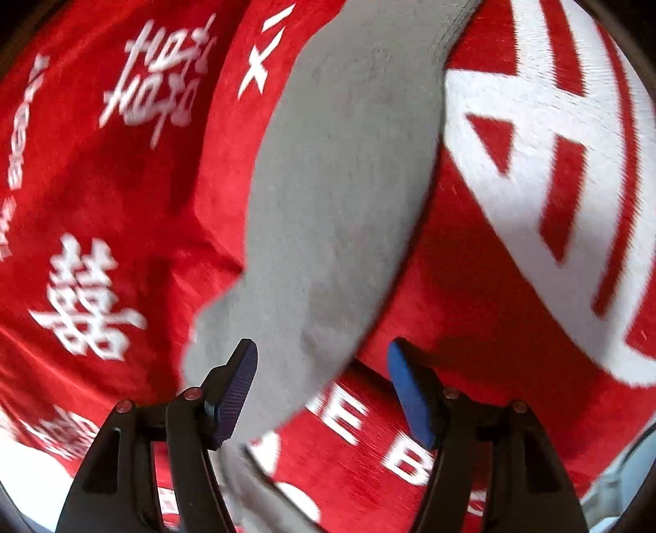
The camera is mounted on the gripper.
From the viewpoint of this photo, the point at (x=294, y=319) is 6.4 in away.
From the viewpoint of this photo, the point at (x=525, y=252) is 2.7 in away.
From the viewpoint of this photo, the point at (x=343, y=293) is 5.3 in away.
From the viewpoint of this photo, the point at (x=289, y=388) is 6.9 in away.
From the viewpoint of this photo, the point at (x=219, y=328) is 9.8 in away.
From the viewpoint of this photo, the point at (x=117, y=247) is 10.0 in away.
